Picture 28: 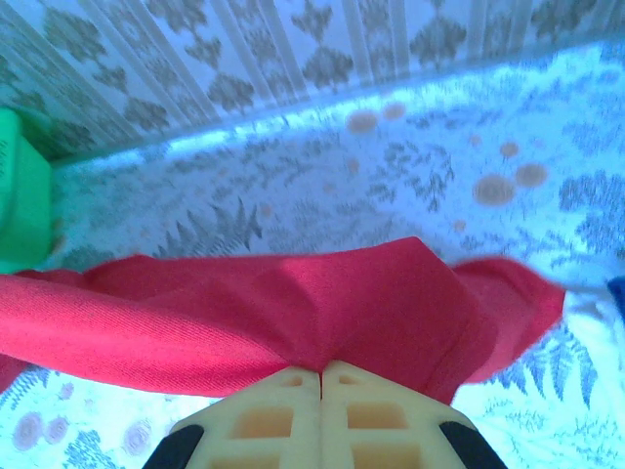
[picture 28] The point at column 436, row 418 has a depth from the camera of 0.064 m.
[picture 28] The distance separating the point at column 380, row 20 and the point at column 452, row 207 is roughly 0.238 m.
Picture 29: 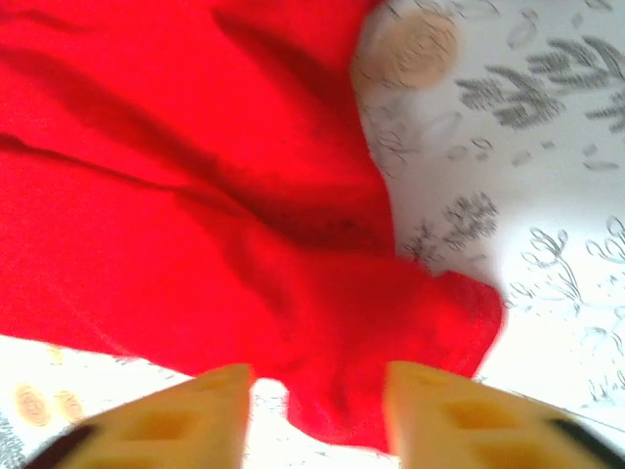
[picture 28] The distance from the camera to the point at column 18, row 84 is 0.518 m.
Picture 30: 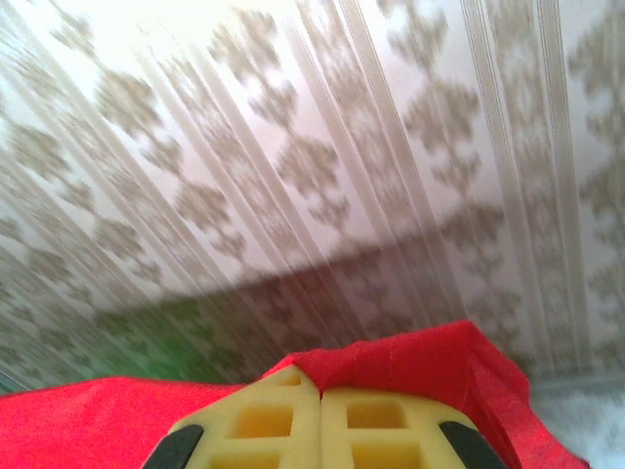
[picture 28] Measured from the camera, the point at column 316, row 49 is 0.477 m away.
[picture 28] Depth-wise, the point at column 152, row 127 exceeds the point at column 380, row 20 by 0.149 m.
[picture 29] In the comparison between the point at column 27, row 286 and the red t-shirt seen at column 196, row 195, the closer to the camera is the red t-shirt seen at column 196, row 195.
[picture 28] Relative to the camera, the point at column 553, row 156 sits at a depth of 0.392 m.
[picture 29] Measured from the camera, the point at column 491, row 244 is 0.142 m away.
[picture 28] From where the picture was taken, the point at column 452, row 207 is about 0.399 m away.
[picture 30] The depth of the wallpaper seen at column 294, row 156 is 0.401 m.
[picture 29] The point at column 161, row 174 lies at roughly 0.156 m from the camera.
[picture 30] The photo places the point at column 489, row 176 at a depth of 0.388 m.
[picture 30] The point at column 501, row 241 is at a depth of 0.433 m.
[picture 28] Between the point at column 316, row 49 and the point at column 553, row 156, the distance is 0.301 m.
